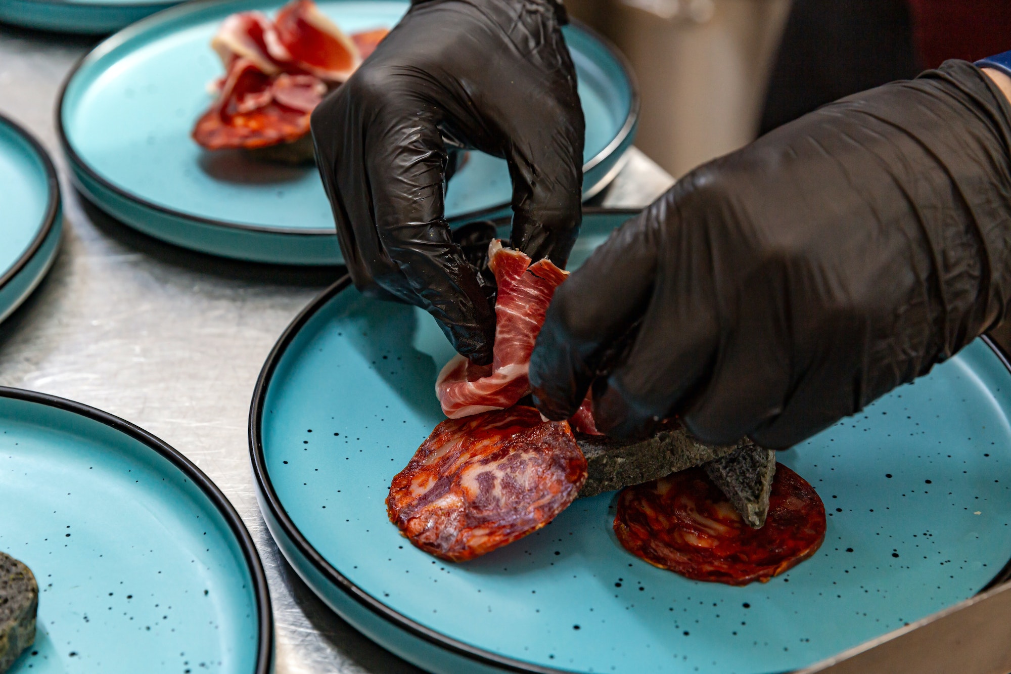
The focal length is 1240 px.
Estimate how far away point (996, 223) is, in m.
0.404
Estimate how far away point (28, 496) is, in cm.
44.7
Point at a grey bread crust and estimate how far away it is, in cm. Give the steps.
Position in the image: (677, 455)
Edge pixels: (582, 453), (770, 478)
Span in pixels = √((770 - 582)² + (478 - 453)²) = 190 px
Physical span ≈ 6.7 cm
Depth = focal length × physical span / span in pixels = 1240 × 6.7 / 190 = 43.7 cm
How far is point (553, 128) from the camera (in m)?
0.490
